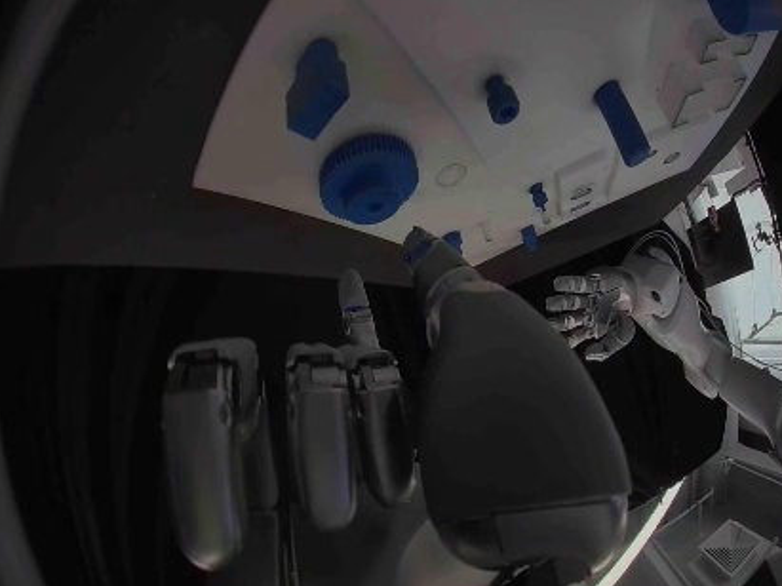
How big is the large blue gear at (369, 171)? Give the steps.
Physical size ≈ 4.6 cm
Edge pixels: (369, 134), (369, 223)
Apparent size = 223 − 134 = 89 px
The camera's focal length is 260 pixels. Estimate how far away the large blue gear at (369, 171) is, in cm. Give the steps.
Depth = focal length × physical size ÷ apparent size = 260 × 4.6 ÷ 89 = 13.4 cm
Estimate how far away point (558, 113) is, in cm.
11.2
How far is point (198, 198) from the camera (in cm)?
10.8
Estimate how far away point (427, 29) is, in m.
0.064
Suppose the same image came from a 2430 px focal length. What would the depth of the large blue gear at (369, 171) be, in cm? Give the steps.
Depth = focal length × physical size ÷ apparent size = 2430 × 4.6 ÷ 89 = 125.6 cm
